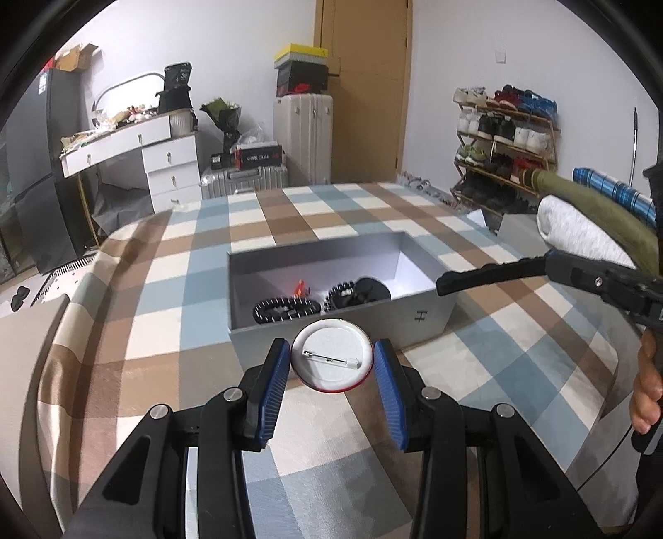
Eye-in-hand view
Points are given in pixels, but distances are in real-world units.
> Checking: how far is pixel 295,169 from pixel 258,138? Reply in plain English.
The 3D distance between pixel 295,169 and pixel 258,138 comes to 344 millimeters.
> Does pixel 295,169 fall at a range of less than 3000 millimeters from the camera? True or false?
true
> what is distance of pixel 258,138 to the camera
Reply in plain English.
The distance between the camera and pixel 258,138 comes out to 1396 millimeters.
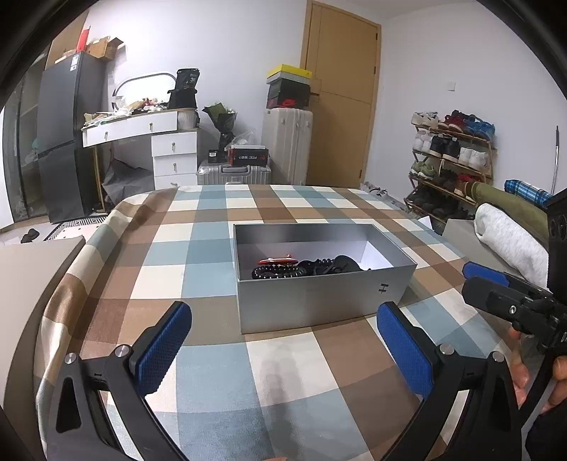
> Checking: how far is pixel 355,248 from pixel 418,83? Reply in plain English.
The 3D distance between pixel 355,248 and pixel 418,83 comes to 2142 millimeters.
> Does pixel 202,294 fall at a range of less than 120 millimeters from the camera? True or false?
false
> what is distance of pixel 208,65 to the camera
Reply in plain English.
The distance between the camera and pixel 208,65 comes out to 1340 millimeters.
